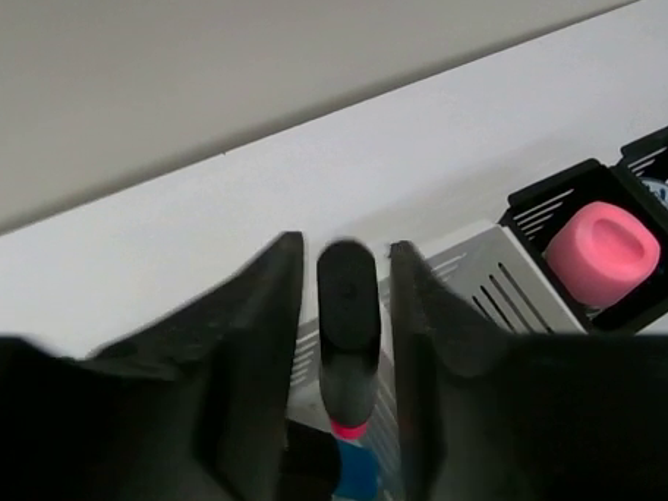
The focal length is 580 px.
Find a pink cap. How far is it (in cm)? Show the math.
Position in the image: (602, 255)
Edges: (567, 289), (636, 220)
Size in the image = sqrt((636 - 567)**2 + (289 - 220)**2) = 98 px
Actual size ~ 4.4 cm
Distance from the camera = focal length * actual size / size in the image = 580 * 4.4 / 98 = 26.0 cm
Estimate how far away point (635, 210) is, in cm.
30.8
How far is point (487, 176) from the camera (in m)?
0.439
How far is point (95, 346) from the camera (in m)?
0.311
